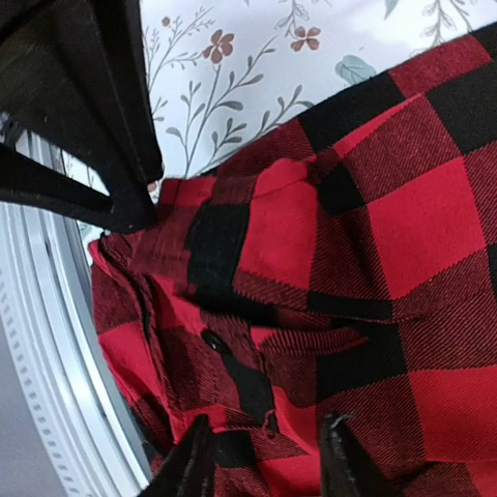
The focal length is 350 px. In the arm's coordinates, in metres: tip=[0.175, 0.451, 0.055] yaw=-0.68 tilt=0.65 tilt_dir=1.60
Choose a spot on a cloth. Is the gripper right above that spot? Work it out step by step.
Cloth: pixel (380, 266)
Where the gripper would land: (282, 412)
Offset right in the picture ≈ 0.028 m
Offset up in the picture ≈ 0.045 m
Picture right, in the arm's axes = (cos(yaw), sin(yaw)) = (cos(-0.68), sin(-0.68)) = (0.778, -0.629)
Picture up, in the arm's axes = (-sin(yaw), cos(yaw)) = (0.629, 0.778)
Move = offset right × picture right + offset up × picture up = 0.028 × (0.778, -0.629) + 0.045 × (0.629, 0.778) = (0.050, 0.017) m
New position = tip + move = (0.175, 0.451) + (0.050, 0.017) = (0.225, 0.468) m
Length of the move = √(0.050² + 0.017²) = 0.053 m
Lined up (within 0.02 m)? 0.053 ≥ 0.02, so no
